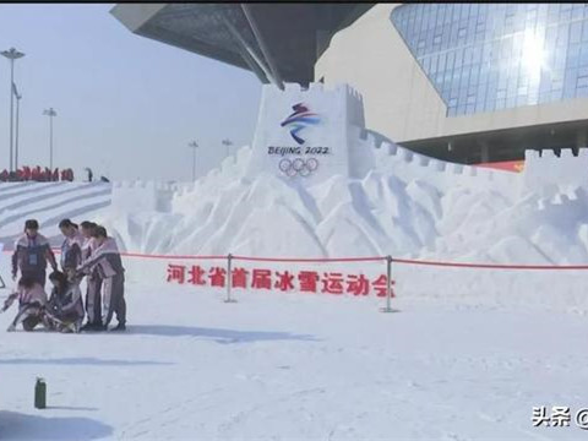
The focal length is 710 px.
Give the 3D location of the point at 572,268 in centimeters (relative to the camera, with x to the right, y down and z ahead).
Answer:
(434, 75, 1092)

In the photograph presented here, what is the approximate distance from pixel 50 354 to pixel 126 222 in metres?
10.3

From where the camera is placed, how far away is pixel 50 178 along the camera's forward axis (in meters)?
37.7

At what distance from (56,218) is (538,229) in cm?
2051

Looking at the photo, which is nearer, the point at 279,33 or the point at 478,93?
the point at 478,93

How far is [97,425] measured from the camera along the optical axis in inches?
181

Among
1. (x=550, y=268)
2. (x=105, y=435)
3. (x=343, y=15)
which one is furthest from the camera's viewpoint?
(x=343, y=15)

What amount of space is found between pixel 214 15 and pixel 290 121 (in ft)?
114

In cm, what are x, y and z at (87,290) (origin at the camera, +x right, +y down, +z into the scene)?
(-250, 85, 868)

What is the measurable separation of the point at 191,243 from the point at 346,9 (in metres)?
38.7

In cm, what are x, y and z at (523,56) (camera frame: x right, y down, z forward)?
(1053, -750, 3224)

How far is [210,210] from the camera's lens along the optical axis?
1608cm

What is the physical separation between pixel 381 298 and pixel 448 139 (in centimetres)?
2629

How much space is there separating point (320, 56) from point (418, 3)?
1468 cm

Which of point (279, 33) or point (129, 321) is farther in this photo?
point (279, 33)

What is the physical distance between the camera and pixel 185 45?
2183 inches

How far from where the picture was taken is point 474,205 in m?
13.7

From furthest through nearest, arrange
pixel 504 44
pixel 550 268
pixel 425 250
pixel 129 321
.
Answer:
pixel 504 44 > pixel 425 250 > pixel 550 268 > pixel 129 321

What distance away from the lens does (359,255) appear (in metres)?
13.7

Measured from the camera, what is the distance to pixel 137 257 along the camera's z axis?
1547 centimetres

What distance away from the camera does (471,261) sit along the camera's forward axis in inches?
486

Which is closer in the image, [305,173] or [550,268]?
[550,268]

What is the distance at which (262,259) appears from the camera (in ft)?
44.0
